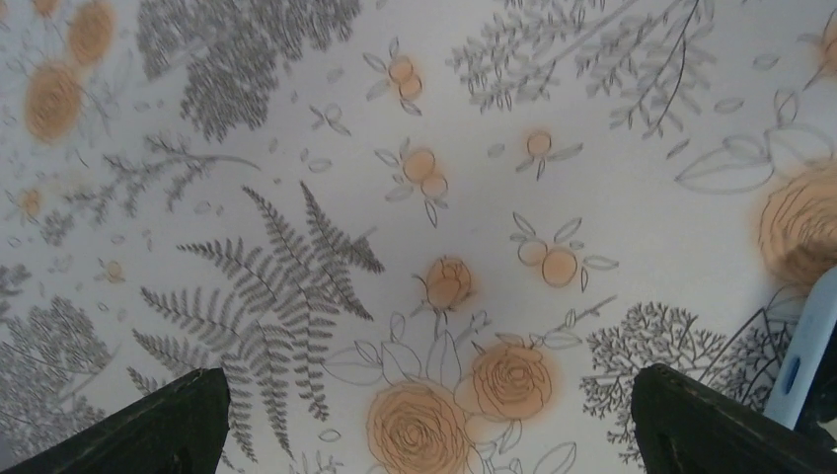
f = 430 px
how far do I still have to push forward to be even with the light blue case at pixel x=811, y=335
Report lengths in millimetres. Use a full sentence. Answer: The forward distance from the fingertips along the gripper's pointing direction to the light blue case at pixel x=811, y=335 is 23 mm.
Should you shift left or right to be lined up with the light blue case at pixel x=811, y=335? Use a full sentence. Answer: To reach the light blue case at pixel x=811, y=335, the hand has to go right.
